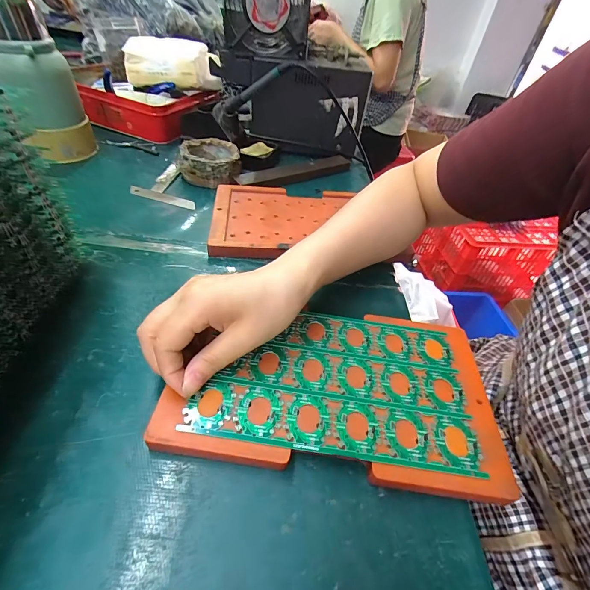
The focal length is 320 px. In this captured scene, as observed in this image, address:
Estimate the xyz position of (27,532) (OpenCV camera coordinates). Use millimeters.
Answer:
(-146, 129, 177)

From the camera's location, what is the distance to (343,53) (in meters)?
0.512

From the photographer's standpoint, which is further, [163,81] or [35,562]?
[163,81]

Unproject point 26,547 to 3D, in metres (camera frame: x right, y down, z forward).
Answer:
(-0.143, 0.135, 0.173)

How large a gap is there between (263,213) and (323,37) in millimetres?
1047

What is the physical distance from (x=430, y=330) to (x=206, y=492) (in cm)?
22.1

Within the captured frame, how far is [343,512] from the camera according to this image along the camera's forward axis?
0.200 meters

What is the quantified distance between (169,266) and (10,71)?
1.060ft

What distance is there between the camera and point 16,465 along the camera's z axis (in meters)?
0.199

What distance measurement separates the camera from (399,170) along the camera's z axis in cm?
34.7

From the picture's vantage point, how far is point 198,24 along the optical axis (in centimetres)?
80.2

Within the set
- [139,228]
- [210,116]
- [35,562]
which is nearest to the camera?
[35,562]

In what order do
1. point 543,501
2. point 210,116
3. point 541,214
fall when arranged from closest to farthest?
point 543,501, point 541,214, point 210,116

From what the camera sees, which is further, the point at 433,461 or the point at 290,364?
the point at 290,364

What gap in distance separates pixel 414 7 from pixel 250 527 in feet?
4.499

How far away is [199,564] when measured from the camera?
17.6 centimetres

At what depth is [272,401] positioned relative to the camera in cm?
23.1

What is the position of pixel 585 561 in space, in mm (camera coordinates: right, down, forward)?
(166, 153, 185)

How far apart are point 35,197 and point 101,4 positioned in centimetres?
65.9

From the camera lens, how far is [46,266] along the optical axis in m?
0.271

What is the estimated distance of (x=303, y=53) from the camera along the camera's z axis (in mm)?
497

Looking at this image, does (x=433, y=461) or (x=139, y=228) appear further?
(x=139, y=228)

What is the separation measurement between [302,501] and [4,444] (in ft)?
0.632
